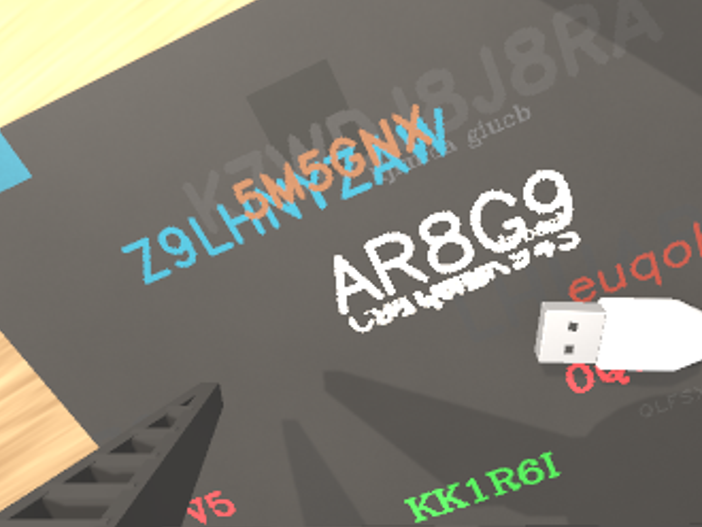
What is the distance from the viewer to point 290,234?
11.4 cm

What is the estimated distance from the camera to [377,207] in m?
0.11

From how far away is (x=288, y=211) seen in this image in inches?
4.41

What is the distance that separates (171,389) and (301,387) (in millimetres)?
28

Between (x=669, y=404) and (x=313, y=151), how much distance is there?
0.312 ft

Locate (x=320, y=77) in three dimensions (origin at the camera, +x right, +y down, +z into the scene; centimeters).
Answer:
(-0.5, -3.2, 10.2)

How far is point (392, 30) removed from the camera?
0.320 feet

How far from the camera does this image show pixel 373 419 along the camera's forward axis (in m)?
0.13

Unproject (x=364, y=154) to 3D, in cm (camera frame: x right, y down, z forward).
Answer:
(0.3, -2.0, 10.6)

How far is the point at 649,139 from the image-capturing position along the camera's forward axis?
0.329 feet

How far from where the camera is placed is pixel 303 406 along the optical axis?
13.0 centimetres

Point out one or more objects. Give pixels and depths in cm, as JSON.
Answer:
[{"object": "box", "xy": [511, 164], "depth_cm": 10.5}, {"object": "plug", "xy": [624, 334], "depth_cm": 10.8}]

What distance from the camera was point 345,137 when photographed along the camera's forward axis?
105 mm
